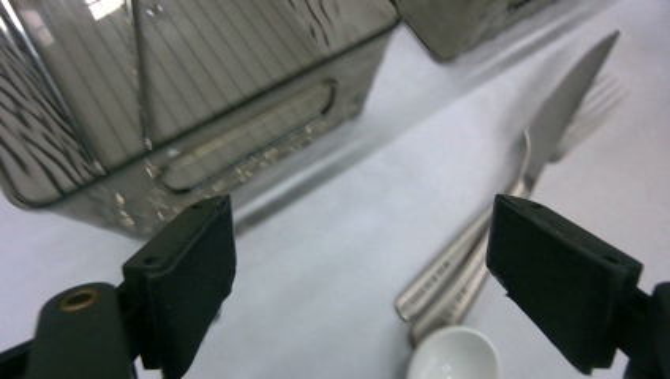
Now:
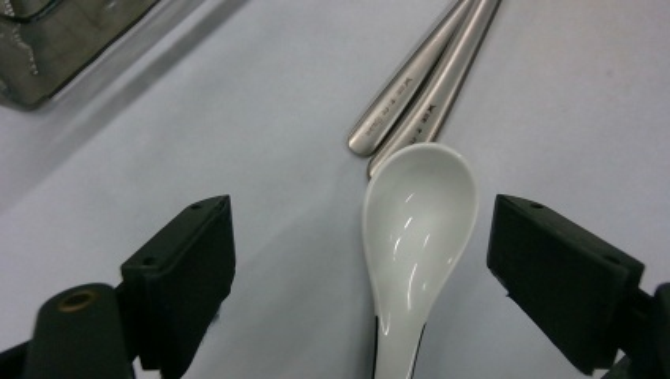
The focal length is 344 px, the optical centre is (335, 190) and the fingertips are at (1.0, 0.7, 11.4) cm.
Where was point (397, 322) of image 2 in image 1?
out of view
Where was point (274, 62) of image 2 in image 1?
[345, 230]
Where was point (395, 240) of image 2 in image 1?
out of view
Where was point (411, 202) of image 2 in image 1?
[447, 371]
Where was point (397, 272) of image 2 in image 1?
out of view
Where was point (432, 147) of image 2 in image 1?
[464, 331]
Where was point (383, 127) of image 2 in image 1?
[425, 298]
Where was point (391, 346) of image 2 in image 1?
out of view
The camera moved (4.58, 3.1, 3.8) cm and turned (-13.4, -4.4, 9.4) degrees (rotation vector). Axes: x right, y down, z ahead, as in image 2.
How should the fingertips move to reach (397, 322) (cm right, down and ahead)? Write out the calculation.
Same point in image 1: out of view, so can't triangulate
Depth by eye ≈ 13.1 cm
Right of the camera = (x - centre x) · depth / focal length = (397 - 335) · 13.1 / 344 = 2.4 cm
Down from the camera = (y - centre y) · depth / focal length = (322 - 190) · 13.1 / 344 = 5.0 cm
From the fingertips = (right, down, depth) - fingertips = (2.4, 5.0, 13.1) - (1.0, 0.7, 11.4) = (1.4, 4.3, 1.7) cm
Would the fingertips close on that exact spot? no
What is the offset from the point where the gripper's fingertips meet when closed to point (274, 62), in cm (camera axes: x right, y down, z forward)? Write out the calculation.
Same point in image 1: (345, 230)
Lens distortion: small
Without the rotation = (345, 230) rotated by (13.4, 4.4, -9.4) degrees = (371, 145)
Parallax in x = 371 - 274 = 97 px
Pixels from centre = 371 - 335 = 36 px
Depth = (focal length · move right - pixels from centre · move ahead) / parallax = (344 · 4.58 - 36 · 3.8) / 97 = (1575.52 - 136.8) / 97 = 1438.72 / 97 = 14.8 cm
Right of the camera = (x - centre x) · depth / focal length = (274 - 335) · 14.8 / 344 = -2.6 cm
Down from the camera = (y - centre y) · depth / focal length = (62 - 190) · 14.8 / 344 = -5.5 cm
From the fingertips = (right, down, depth) - fingertips = (-2.6, -5.5, 14.8) - (1.0, 0.7, 11.4) = (-3.6, -6.2, 3.4) cm
Would the fingertips close on that exact spot? no
